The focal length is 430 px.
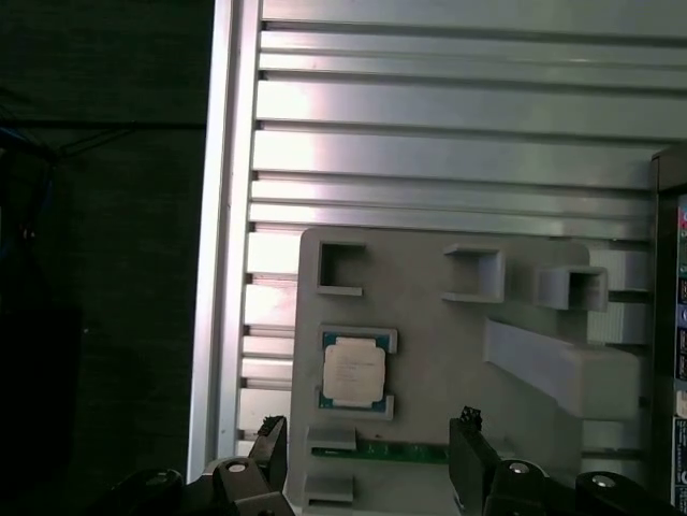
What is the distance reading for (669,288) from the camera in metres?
0.302

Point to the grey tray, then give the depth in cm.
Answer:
(451, 344), 31.6 cm

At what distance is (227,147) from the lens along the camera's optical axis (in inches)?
13.04

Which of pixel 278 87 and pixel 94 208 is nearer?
pixel 278 87

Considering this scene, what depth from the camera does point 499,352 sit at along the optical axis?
0.290 m

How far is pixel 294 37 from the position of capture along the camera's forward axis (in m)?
0.332

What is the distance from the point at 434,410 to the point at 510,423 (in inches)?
2.26

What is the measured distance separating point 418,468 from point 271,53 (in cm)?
33.7

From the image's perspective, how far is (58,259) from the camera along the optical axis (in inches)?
46.90

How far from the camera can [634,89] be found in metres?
0.326

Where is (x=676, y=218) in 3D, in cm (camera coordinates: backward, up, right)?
(-30.3, 3.3, 24.1)

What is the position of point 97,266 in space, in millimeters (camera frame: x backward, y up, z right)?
(-1186, -6, -689)

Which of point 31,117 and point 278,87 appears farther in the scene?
point 31,117

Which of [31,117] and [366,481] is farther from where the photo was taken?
[31,117]

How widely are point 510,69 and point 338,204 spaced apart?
170 millimetres

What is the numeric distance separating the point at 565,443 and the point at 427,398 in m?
0.108

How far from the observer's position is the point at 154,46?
120.0cm

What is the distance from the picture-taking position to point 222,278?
0.331 m
